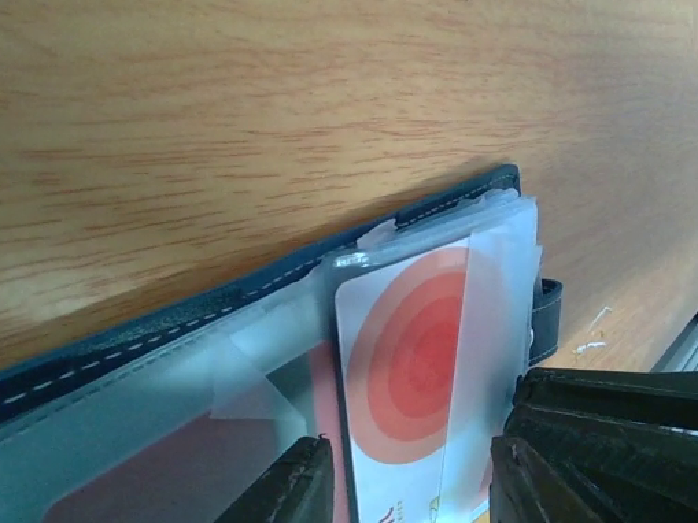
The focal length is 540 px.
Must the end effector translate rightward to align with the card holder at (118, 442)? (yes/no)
no
